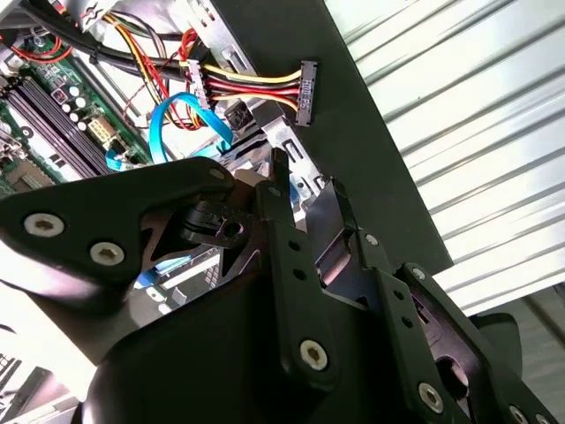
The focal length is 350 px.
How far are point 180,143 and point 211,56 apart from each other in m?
0.20

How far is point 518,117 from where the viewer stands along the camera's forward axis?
323 mm

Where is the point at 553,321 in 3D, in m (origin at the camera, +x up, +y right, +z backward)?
(-0.388, 0.947, -1.200)

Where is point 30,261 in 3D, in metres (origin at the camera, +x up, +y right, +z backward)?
(-0.009, -0.044, -0.060)

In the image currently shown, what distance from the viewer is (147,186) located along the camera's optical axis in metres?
0.09

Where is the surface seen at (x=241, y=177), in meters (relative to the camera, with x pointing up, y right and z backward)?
(0.011, -0.014, -0.121)

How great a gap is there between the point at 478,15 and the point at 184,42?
25.2 centimetres

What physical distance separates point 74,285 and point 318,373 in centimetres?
4.7

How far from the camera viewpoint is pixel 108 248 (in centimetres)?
6.9

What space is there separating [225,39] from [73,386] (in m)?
0.13

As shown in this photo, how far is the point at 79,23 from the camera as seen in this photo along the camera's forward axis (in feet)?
0.77

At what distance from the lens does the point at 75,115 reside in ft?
0.98

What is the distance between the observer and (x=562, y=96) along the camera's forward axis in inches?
12.30

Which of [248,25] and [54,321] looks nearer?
[54,321]

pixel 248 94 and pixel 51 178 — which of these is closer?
pixel 248 94

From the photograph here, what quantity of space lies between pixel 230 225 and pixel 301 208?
86mm

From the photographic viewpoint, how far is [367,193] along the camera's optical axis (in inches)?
6.67

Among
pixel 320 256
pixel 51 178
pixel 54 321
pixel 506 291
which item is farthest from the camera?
pixel 506 291

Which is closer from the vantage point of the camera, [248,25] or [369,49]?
[248,25]

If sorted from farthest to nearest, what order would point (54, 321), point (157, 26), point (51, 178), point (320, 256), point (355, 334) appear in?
point (51, 178)
point (157, 26)
point (320, 256)
point (355, 334)
point (54, 321)

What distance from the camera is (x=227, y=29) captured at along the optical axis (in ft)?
0.45

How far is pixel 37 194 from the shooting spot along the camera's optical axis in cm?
7.1

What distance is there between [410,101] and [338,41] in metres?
0.21
